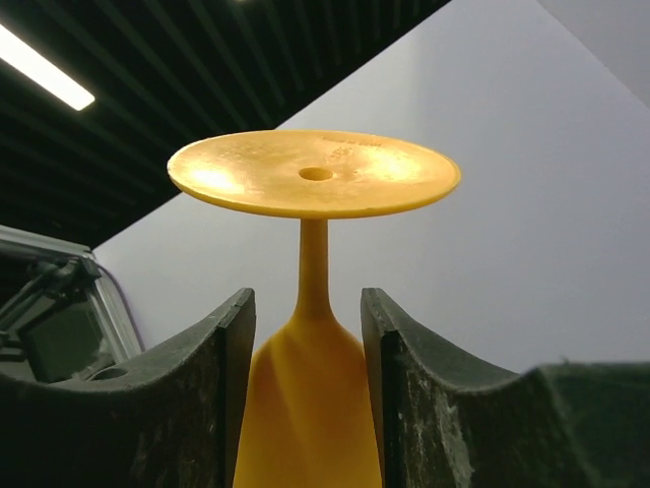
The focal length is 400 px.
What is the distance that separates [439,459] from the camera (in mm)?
64

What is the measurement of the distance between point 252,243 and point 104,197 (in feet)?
6.756

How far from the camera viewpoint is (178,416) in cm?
6.9

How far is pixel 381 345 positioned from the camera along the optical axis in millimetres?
102

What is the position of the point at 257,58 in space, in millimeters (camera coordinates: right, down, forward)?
(-380, -1024, 2176)

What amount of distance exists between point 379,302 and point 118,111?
221.3 centimetres

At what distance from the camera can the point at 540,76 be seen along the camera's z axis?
72.1cm

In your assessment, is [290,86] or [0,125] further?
[290,86]

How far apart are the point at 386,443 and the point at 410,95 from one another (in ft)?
2.506

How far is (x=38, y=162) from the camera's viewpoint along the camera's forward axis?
6.393ft

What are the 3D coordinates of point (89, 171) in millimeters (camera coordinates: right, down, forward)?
(-1306, -410, 2184)

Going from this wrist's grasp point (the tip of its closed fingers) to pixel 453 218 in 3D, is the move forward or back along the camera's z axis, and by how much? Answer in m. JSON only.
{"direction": "forward", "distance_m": 0.554}

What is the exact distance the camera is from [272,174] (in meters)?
0.129

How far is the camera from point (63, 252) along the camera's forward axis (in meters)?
0.752

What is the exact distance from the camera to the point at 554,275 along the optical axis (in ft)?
2.140

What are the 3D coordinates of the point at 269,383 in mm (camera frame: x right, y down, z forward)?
(-21, 51, 148)

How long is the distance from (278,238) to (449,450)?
709mm

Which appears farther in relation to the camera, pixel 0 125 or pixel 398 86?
pixel 0 125

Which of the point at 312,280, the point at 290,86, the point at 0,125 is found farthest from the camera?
the point at 290,86

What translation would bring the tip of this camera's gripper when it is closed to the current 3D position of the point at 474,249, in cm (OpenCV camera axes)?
(26.1, -1.2, 53.5)

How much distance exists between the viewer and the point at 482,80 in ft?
2.434

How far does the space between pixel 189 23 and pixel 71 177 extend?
105.3 centimetres

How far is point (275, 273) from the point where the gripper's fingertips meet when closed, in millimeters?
604

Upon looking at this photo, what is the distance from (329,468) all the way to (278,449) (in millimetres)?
19

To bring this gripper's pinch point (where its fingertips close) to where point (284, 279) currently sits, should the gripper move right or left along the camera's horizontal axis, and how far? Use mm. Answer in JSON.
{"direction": "left", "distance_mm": 71}

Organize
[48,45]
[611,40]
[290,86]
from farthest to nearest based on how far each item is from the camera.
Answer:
1. [290,86]
2. [48,45]
3. [611,40]

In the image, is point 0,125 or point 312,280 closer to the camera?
point 312,280
